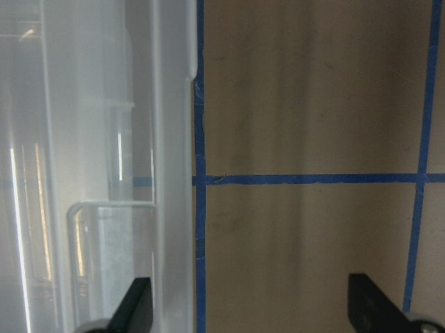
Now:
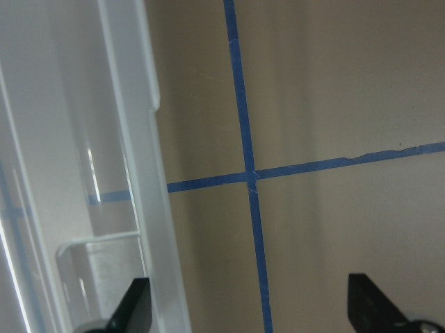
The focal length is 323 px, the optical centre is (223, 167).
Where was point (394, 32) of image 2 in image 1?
out of view
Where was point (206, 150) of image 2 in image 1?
[386, 147]
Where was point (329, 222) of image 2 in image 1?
out of view
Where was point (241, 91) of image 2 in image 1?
[430, 96]
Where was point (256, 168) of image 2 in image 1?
[427, 171]
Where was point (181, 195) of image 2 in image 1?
[353, 187]
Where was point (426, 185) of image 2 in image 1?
out of view
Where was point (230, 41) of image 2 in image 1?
[430, 47]
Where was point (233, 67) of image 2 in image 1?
[428, 72]
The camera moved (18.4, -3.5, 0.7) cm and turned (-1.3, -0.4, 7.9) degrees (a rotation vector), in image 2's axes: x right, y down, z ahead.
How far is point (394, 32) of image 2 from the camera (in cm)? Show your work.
Same point in image 1: out of view, so can't triangulate
Estimated depth ≈ 32.2 cm
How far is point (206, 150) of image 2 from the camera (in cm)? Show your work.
Same point in image 1: (386, 147)
Lens distortion: small
With the camera's turn undone = (386, 147) rotated by (1.3, 0.4, -7.9) degrees = (384, 117)
Parallax in x = 384 − 206 = 178 px
Pixels from centre = 384 − 223 = 161 px
Depth = (focal length × move right − pixels from centre × move ahead) ÷ parallax = (323 × 18.4 − 161 × 0.7) ÷ 178 = (5943.2 − 112.7) ÷ 178 = 5830.5 ÷ 178 = 32.8 cm
